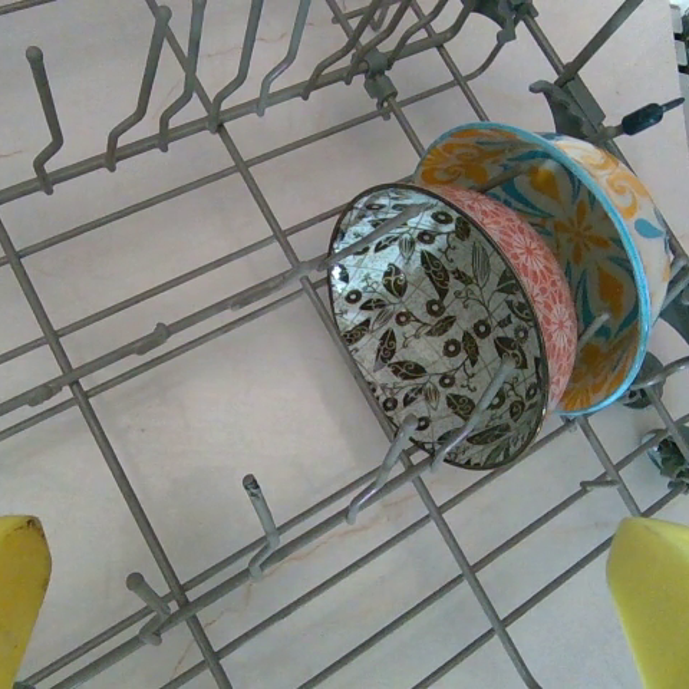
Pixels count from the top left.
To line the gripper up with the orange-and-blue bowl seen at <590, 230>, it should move 4.2 in to the right and 0.4 in up.
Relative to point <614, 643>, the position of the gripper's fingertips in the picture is higher.
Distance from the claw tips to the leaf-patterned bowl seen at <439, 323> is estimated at 7.5 in.
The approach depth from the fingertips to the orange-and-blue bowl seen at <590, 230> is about 6.2 in.
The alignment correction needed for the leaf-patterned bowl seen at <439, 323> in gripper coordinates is 2.1 in to the right and 1.6 in down.
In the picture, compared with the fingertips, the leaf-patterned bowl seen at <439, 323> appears higher.
